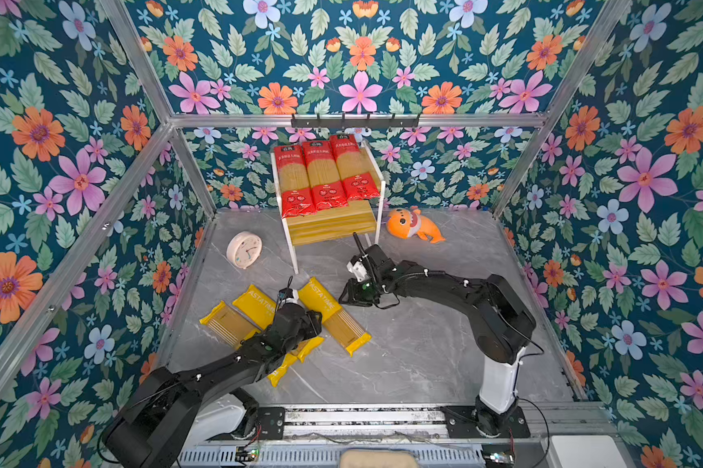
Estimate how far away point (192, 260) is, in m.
1.143
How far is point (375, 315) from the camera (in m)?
0.943
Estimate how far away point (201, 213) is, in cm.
123.5
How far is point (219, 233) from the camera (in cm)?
117.9
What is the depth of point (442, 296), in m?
0.591
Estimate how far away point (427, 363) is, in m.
0.855
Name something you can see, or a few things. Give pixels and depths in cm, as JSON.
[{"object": "pink round alarm clock", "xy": [245, 248], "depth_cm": 101.1}]
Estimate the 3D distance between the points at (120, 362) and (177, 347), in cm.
15.0
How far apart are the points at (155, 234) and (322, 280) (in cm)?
54.4
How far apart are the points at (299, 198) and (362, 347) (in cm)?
47.0
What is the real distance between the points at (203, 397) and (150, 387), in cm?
7.8
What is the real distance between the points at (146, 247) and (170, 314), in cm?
25.5
